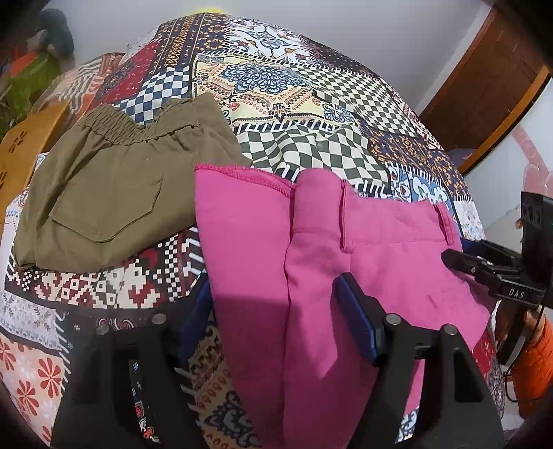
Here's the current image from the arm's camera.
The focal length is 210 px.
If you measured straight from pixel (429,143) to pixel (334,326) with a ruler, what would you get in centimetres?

roughly 45.2 cm

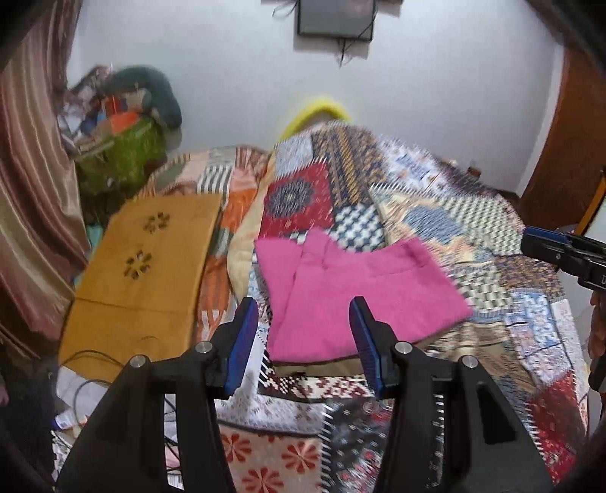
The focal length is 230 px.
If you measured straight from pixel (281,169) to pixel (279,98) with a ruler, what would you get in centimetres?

roughly 81.8 cm

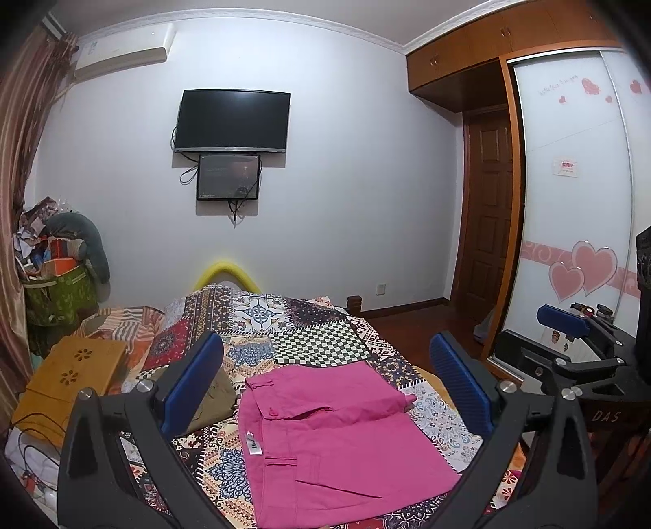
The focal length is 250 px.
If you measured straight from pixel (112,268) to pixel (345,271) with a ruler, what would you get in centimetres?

roughly 175.3 cm

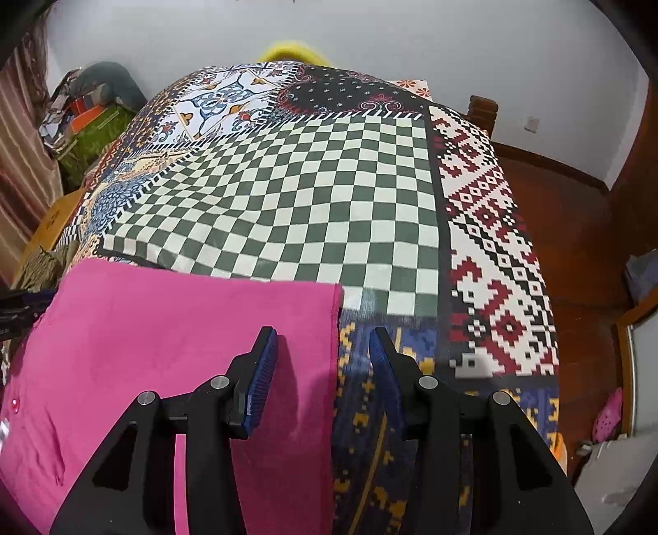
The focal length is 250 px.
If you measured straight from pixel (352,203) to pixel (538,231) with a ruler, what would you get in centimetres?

roughly 112.3 cm

